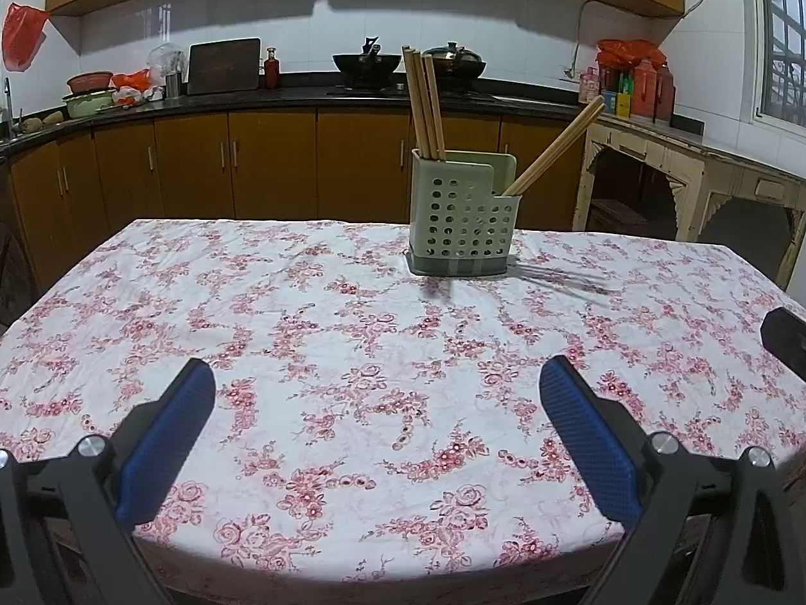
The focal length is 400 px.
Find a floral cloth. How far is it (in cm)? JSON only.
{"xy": [378, 458], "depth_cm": 24.6}
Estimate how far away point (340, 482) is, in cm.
22.6
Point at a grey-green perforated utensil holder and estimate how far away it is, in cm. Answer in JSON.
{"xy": [460, 224], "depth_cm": 45.6}
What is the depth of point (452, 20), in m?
1.818
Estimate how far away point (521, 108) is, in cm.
148.9
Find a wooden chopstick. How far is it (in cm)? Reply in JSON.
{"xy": [596, 107], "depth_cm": 37.4}
